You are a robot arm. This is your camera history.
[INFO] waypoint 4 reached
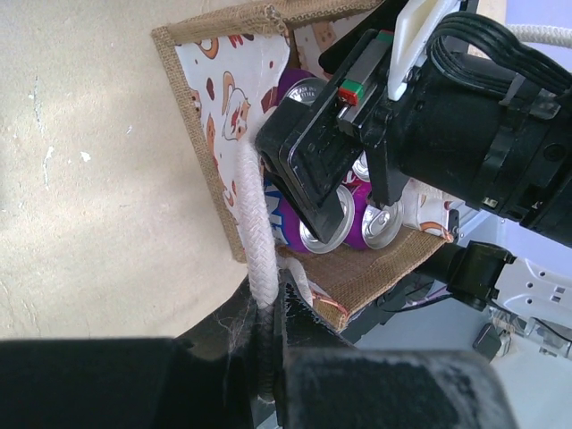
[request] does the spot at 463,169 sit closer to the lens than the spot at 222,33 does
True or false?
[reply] True.
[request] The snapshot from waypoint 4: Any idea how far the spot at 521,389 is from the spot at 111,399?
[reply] 288.9cm.
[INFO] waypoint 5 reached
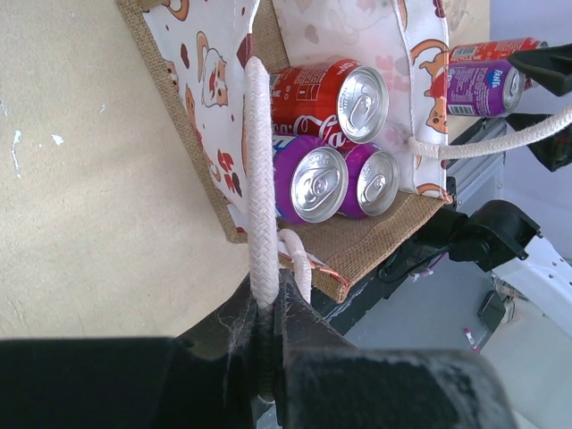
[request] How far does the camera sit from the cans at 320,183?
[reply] 24.3cm.
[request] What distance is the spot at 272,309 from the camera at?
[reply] 10.1cm.
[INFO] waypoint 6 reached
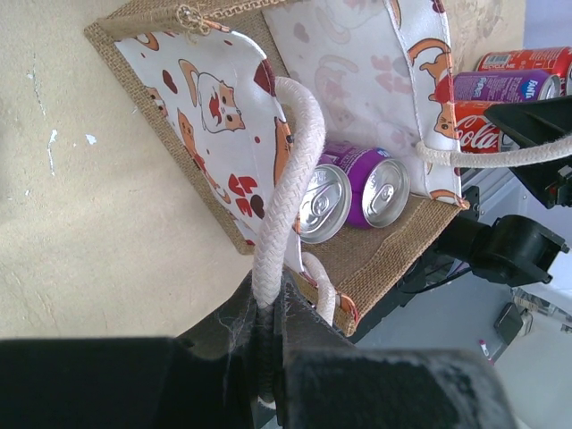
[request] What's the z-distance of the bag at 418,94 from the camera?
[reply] 23.2cm.
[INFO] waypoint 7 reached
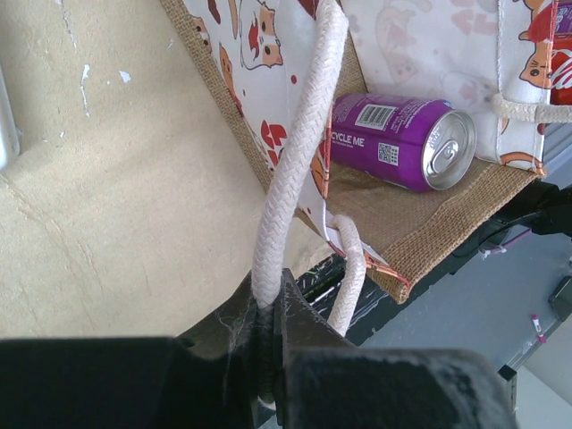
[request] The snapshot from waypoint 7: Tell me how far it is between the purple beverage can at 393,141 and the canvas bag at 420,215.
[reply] 5.3cm.
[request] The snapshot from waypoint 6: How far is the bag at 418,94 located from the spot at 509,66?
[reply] 30.9cm.
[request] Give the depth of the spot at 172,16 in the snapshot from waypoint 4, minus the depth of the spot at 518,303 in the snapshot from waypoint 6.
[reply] -55.8cm.
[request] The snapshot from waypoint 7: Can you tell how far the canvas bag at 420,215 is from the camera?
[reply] 23.1cm.
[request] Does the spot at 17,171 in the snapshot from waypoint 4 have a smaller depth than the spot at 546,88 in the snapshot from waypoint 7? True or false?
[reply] False.
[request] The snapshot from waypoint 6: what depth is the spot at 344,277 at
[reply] 25.4cm.
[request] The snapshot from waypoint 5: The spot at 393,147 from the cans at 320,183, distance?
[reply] 9.0cm.
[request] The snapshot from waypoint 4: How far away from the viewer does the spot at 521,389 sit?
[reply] 222.9cm.
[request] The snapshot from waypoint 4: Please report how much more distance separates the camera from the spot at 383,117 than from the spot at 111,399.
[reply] 9.7cm.
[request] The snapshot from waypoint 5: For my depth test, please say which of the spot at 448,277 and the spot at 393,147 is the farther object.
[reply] The spot at 448,277.
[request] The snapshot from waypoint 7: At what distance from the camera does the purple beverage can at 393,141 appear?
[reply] 23.5cm.
